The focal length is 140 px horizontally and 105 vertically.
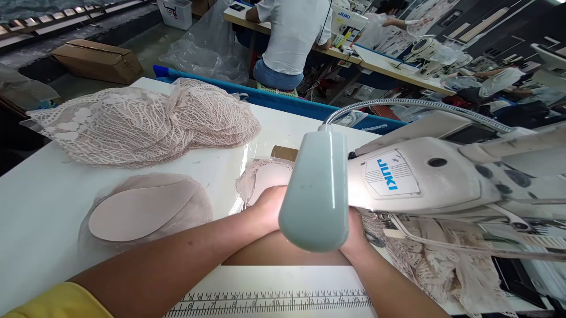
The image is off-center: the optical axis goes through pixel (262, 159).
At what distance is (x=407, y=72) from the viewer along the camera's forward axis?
3.973ft

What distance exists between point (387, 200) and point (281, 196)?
4.89 inches

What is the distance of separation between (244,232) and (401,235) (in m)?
0.30

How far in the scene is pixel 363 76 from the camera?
4.185ft

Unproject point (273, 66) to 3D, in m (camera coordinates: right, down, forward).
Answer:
(0.069, -0.758, 0.845)

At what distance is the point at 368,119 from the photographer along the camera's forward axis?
57.9 cm

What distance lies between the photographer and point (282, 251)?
20.5 cm

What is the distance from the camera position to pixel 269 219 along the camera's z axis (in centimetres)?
19.1

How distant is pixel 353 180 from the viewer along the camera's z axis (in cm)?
15.6

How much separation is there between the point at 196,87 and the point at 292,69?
2.874ft

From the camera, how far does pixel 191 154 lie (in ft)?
0.89

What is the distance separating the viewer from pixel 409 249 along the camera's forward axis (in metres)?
0.24

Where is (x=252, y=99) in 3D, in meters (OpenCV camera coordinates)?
(-0.034, -0.278, 0.484)

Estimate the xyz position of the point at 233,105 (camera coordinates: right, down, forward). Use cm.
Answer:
(-6.0, -14.8, 28.8)

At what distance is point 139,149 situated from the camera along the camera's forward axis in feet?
0.70
